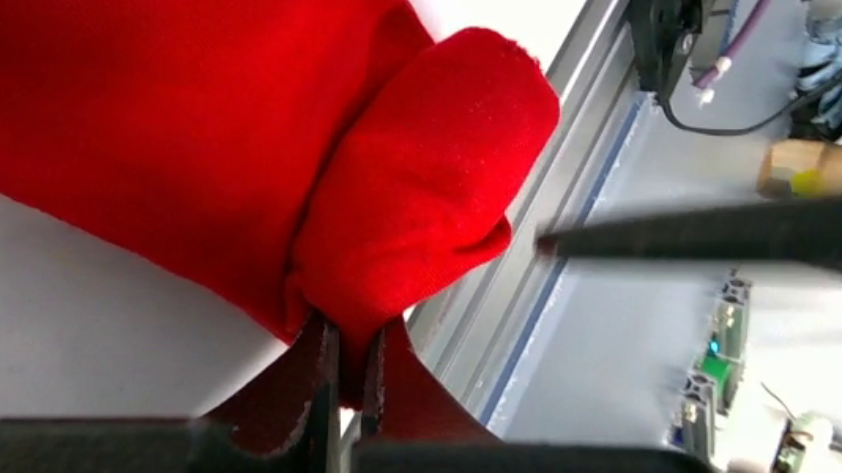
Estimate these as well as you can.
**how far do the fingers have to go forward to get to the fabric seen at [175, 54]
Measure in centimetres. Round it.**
1 centimetre

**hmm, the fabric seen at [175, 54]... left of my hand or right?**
Left

